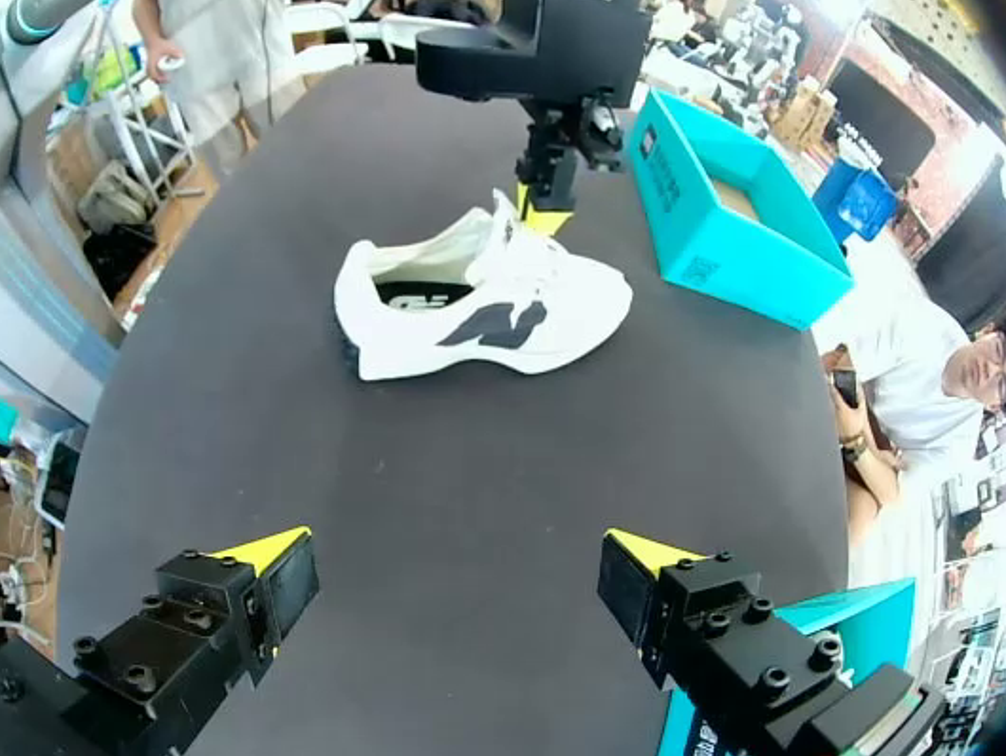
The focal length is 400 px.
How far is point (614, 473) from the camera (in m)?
0.347
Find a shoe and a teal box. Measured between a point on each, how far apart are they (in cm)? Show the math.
Shoe: pixel (490, 289), depth ≈ 29.7 cm
Teal box: pixel (756, 247), depth ≈ 36.2 cm
Gap in the image plane ≈ 34.9 cm
Depth gap = 36.2 - 29.7 = 6.5 cm
Distance = √(gap in the image plane² + depth gap²) = √(34.9² + 6.5²) = 35.5 cm
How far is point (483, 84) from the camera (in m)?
0.148
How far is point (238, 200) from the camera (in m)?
0.457
